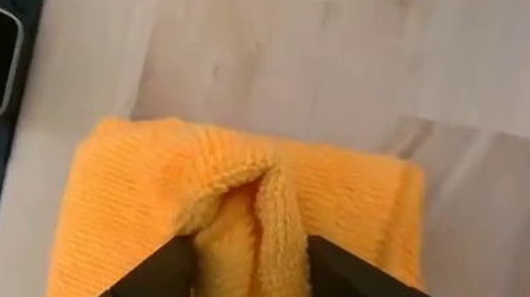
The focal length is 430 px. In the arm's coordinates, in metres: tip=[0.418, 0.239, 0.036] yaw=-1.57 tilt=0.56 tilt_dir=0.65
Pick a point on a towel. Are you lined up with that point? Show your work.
Towel: at (173, 177)
Spot straight below the gripper: (253, 252)
Error right in the image ~ -0.023 m
Error up in the image ~ 0.020 m
Image right, in the arm's axes = (cos(yaw), sin(yaw)) = (cos(-1.57), sin(-1.57)) = (0.001, -1.000)
Image up, in the arm's axes = (-sin(yaw), cos(yaw)) = (1.000, 0.001)
Move = error right * image right + error up * image up = -0.023 * (0.001, -1.000) + 0.020 * (1.000, 0.001) = (0.020, 0.023) m
New position = tip + move = (0.418, 0.239) + (0.020, 0.023) = (0.438, 0.262) m
Length of the move = sqrt(0.020**2 + 0.023**2) = 0.030 m
Lined up (within 0.02 m)? 0.030 >= 0.02, so no
